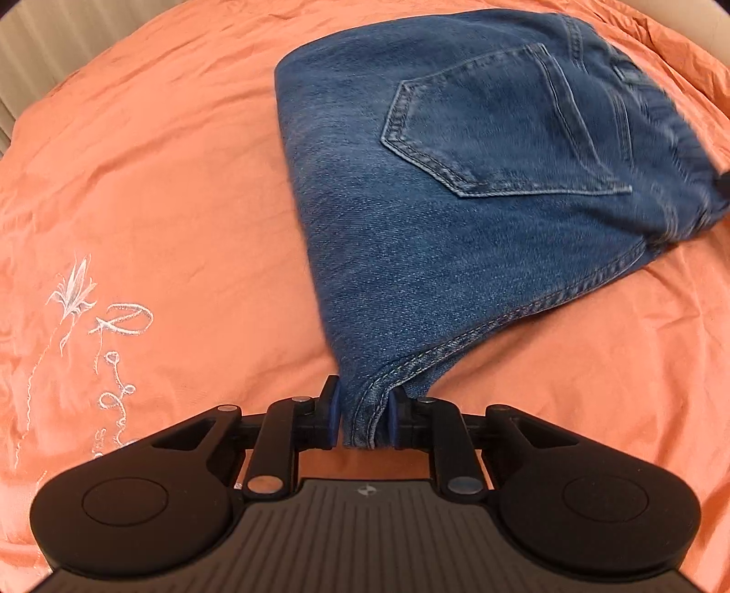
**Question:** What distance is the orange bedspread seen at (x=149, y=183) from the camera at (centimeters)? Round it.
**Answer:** 22 cm

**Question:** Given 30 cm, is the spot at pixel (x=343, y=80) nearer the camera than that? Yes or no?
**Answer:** yes

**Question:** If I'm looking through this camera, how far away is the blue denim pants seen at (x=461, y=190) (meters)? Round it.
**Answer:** 0.16 m

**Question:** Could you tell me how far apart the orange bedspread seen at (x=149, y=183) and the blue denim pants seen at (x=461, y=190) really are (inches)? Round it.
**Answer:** 9 in

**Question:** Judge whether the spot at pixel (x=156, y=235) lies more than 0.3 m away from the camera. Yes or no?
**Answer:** no

